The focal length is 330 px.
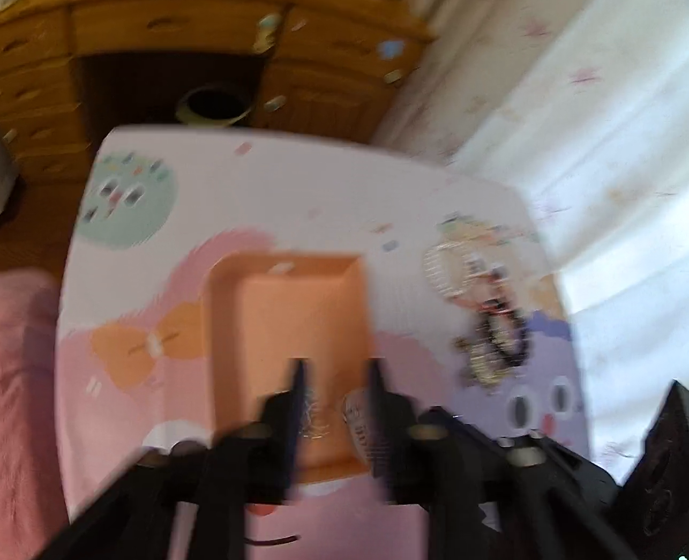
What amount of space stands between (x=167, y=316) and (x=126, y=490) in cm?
23.0

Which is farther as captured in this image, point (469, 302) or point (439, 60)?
point (439, 60)

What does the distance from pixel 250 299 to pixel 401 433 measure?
231 millimetres

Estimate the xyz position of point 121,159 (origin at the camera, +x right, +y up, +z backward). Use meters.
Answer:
(-0.251, 0.139, -0.295)

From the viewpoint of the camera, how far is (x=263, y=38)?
557mm

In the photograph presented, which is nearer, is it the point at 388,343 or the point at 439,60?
the point at 388,343

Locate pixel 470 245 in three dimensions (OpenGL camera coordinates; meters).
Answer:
(0.173, 0.047, -0.429)

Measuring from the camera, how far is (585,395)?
1.357 ft

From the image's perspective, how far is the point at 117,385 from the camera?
21.7 centimetres

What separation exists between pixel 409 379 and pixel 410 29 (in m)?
0.732

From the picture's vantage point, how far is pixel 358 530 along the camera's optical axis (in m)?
0.236

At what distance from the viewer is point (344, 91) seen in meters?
0.735

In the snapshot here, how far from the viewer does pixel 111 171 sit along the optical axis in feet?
0.932

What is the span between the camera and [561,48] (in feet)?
1.086

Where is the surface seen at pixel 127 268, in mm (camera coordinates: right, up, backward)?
(-200, 12, -257)

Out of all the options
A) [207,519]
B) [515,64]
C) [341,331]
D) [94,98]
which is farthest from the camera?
[94,98]

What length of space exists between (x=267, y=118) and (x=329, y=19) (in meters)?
0.325

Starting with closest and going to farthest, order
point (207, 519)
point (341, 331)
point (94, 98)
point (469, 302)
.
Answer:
point (207, 519)
point (341, 331)
point (469, 302)
point (94, 98)

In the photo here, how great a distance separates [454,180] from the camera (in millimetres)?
478

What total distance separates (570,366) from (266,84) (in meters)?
0.855

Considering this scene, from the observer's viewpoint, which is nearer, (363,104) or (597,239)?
(597,239)

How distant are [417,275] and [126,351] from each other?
0.310m

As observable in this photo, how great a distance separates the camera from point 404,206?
411 mm
